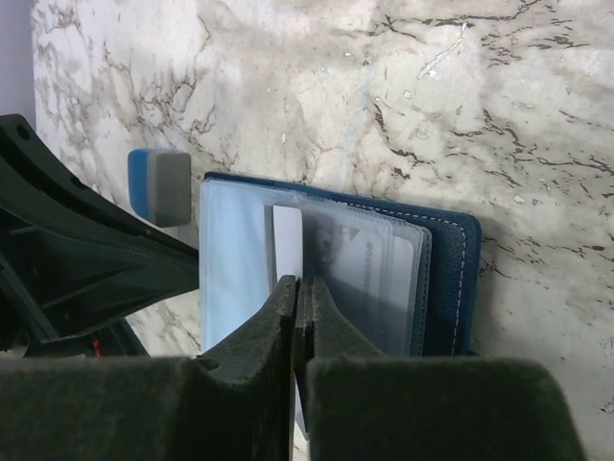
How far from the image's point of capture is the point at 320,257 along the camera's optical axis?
161 mm

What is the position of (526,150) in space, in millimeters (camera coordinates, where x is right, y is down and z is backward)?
(59, -21, -109)

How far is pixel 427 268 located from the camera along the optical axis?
13.1 centimetres

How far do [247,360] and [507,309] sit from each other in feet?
0.268

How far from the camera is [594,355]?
103mm

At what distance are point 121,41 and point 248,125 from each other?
168 mm

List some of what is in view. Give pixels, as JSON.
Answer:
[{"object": "clear sleeve", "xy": [235, 254]}]

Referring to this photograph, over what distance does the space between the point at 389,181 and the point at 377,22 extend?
54 mm

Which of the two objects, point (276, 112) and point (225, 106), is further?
point (225, 106)

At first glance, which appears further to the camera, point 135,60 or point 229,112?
point 135,60

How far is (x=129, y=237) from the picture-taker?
0.207m

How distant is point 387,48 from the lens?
13.7cm

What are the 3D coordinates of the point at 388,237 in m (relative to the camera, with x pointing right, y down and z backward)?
(0.027, 0.002, -0.136)

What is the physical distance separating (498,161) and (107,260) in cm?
17.7

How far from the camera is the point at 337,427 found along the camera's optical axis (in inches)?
1.19

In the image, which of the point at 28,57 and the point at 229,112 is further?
the point at 28,57

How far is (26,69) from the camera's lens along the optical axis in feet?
1.760

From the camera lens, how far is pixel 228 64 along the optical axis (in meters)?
0.205
